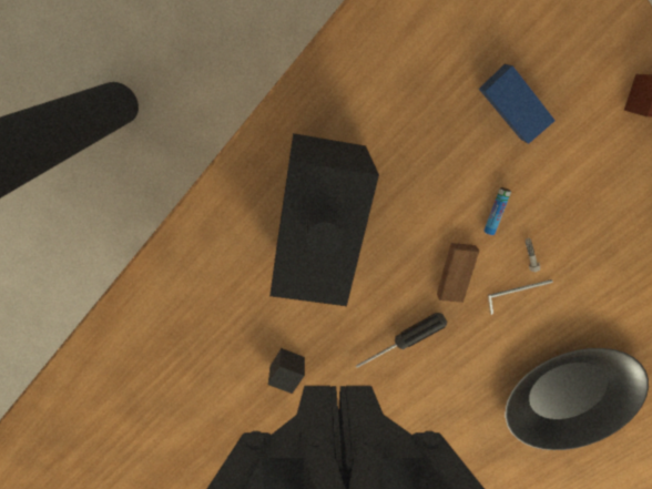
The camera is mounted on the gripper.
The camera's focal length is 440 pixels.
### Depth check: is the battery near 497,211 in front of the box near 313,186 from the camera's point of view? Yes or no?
no

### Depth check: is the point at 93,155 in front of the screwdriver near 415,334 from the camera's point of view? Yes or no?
no

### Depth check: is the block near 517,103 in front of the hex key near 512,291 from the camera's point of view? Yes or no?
yes

